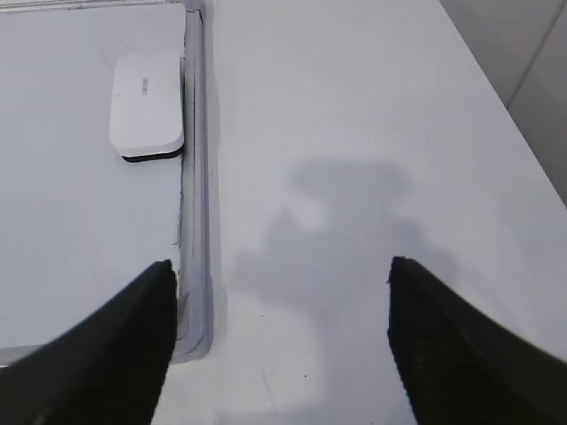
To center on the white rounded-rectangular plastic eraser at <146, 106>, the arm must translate left.
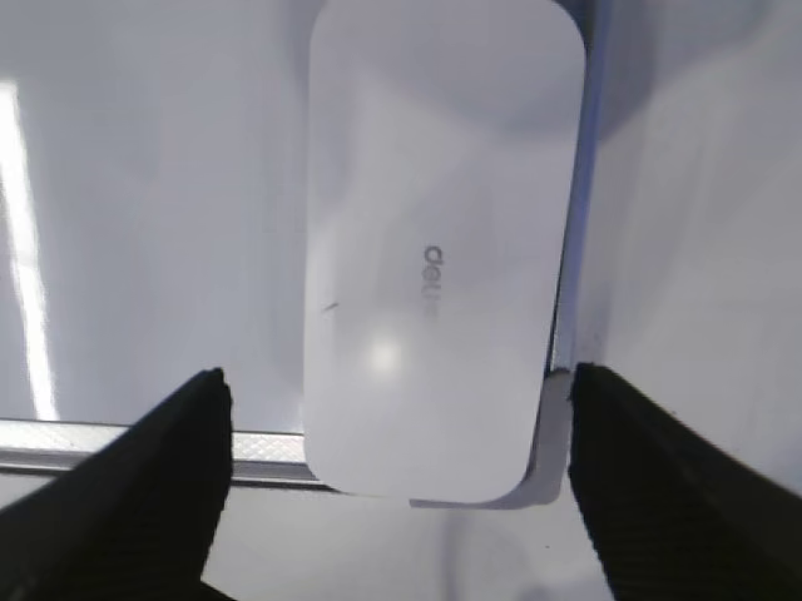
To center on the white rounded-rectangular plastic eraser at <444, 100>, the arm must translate right.
